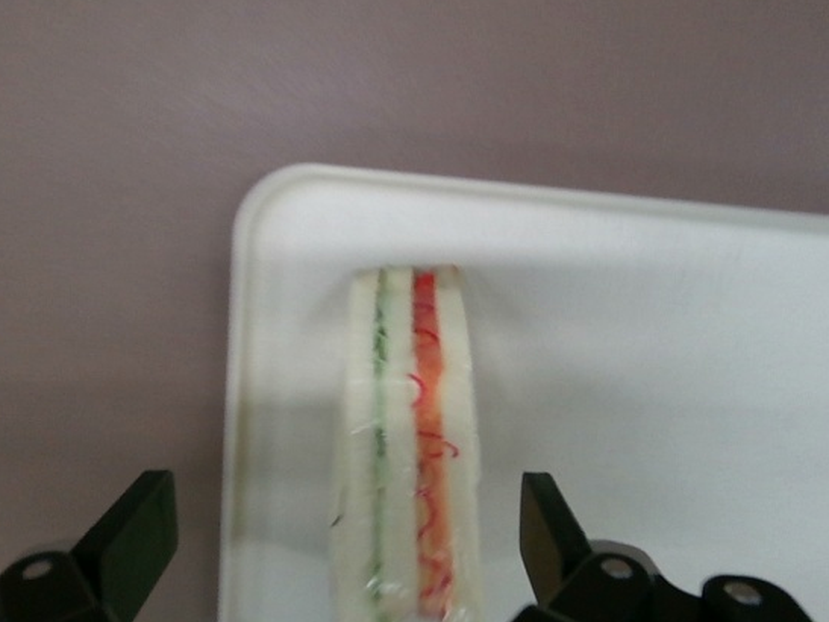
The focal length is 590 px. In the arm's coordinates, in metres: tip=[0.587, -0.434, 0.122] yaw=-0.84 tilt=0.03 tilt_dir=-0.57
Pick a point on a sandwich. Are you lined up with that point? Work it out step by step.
Sandwich: at (409, 434)
Where the gripper would land: (359, 399)
Error right in the picture ≈ 0.019 m
Error up in the picture ≈ -0.009 m
Picture right, in the arm's axes = (cos(yaw), sin(yaw)) = (cos(-0.84), sin(-0.84)) = (0.667, -0.745)
Picture up, in the arm's axes = (-sin(yaw), cos(yaw)) = (0.745, 0.667)
Move = error right * picture right + error up * picture up = 0.019 * (0.667, -0.745) + (-0.009) * (0.745, 0.667) = (0.006, -0.020) m
New position = tip + move = (0.587, -0.434) + (0.006, -0.020) = (0.593, -0.454) m
Distance to move = sqrt(0.006^2 + (-0.020)^2) = 0.021 m
Lined up (within 0.02 m)? 0.021 >= 0.02, so no
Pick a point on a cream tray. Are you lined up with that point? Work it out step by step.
Cream tray: at (664, 375)
Where the gripper would land: (359, 399)
Error right in the picture ≈ 0.147 m
Error up in the picture ≈ -0.010 m (as if seen from straight overhead; perspective puts the point's pixel above the landing spot)
Picture right, in the arm's axes = (cos(yaw), sin(yaw)) = (cos(-0.84), sin(-0.84)) = (0.667, -0.745)
Picture up, in the arm's axes = (-sin(yaw), cos(yaw)) = (0.745, 0.667)
Move = error right * picture right + error up * picture up = 0.147 * (0.667, -0.745) + (-0.010) * (0.745, 0.667) = (0.091, -0.116) m
New position = tip + move = (0.587, -0.434) + (0.091, -0.116) = (0.678, -0.550) m
Distance to move = sqrt(0.091^2 + (-0.116)^2) = 0.147 m
Lined up (within 0.02 m)? 0.147 >= 0.02, so no
